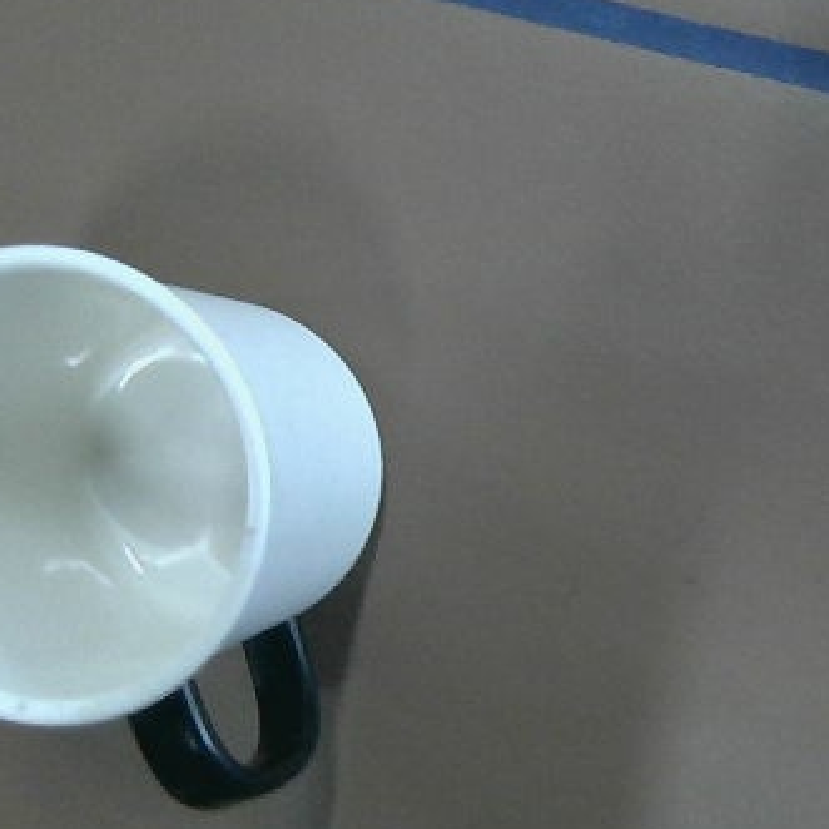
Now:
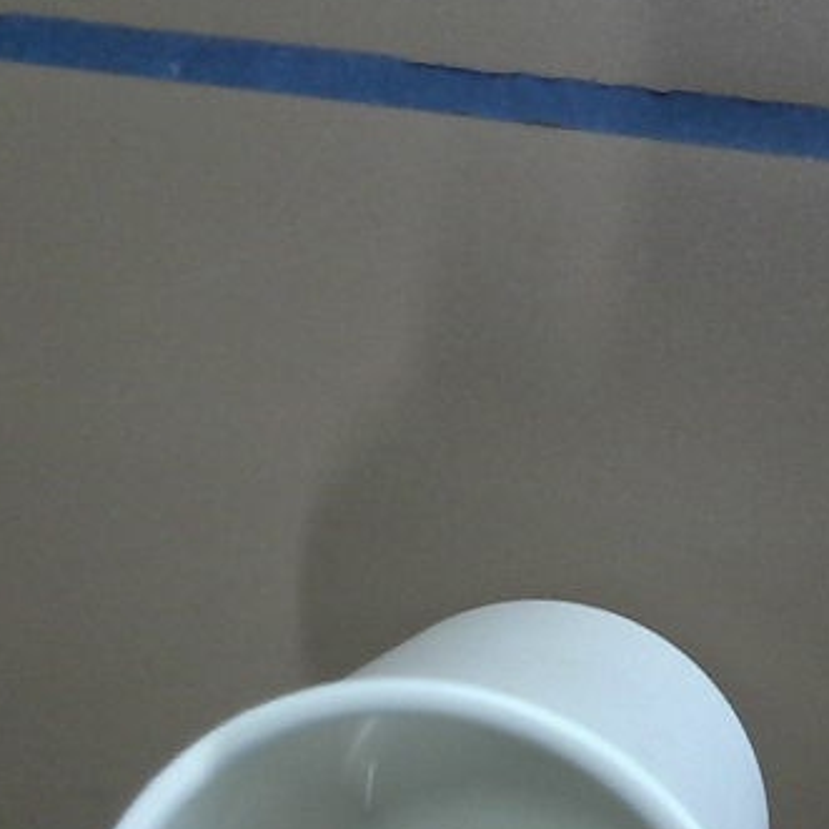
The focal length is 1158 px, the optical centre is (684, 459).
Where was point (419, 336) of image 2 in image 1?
[174, 105]
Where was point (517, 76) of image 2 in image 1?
out of view
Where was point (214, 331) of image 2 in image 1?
[26, 87]
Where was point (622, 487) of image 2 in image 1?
[310, 230]
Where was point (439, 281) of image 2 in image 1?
[193, 66]
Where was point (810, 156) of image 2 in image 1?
[465, 2]
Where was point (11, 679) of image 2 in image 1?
out of view
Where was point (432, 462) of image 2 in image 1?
[175, 198]
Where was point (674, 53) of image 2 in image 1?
out of view
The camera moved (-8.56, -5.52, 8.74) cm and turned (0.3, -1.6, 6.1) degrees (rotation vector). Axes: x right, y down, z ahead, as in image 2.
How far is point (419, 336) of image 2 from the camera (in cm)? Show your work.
In image 1: (174, 105)
Lens distortion: small
Without the rotation = (174, 105) rotated by (-0.3, 1.6, -6.1) degrees = (179, 170)
Shift in x = 179 - 419 = -240 px
Pixels from centre = 179 - 684 = -505 px
Depth = (focal length * move right - pixels from centre * move ahead) / shift = (1158 * (-8.56) - (-505) * 8.74) / (-240) = (-9912.48 - (-4413.7)) / (-240) = -5498.78 / (-240) = 22.9 cm
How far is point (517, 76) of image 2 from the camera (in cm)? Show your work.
In image 1: out of view, so can't triangulate
Depth ≈ 22.6 cm
